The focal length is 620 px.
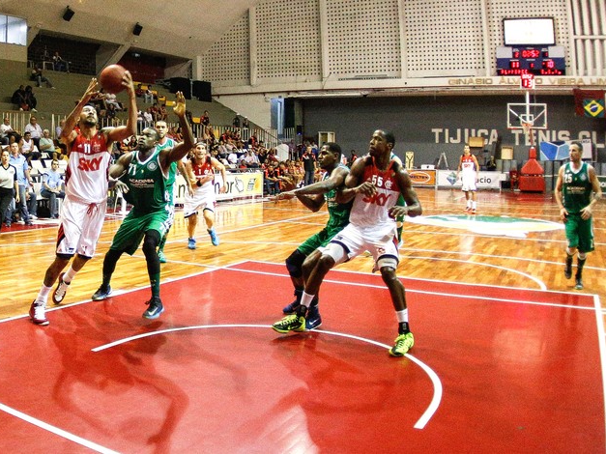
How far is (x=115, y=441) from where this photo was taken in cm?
329

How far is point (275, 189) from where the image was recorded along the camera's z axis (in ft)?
79.8

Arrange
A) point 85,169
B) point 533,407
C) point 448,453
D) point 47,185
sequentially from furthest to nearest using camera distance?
point 47,185, point 85,169, point 533,407, point 448,453

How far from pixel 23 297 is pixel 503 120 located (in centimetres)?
2835

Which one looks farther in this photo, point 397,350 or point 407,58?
point 407,58

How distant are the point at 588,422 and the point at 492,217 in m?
13.2

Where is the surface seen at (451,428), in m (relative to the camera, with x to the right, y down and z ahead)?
(0.85, 1.15, 3.52)

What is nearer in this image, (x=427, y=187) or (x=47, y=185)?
(x=47, y=185)

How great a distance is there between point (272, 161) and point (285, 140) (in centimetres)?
781

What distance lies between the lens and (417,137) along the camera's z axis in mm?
32383

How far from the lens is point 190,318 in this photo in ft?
19.5

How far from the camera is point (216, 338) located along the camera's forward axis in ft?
17.3

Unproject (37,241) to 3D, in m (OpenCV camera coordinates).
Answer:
(-4.82, 0.27, 11.21)

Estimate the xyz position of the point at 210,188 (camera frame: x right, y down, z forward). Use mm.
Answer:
(-1616, -665, 10749)

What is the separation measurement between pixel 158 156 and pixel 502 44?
1052 inches

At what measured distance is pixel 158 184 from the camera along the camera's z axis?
6279 mm

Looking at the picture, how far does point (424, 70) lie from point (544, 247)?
21.1 meters

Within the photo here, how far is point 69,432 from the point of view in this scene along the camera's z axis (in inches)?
134

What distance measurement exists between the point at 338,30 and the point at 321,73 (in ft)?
7.59

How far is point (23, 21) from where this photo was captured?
78.9ft

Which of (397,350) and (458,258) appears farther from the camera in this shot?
(458,258)

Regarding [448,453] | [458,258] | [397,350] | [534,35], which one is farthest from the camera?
[534,35]

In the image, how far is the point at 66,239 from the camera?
19.0 feet
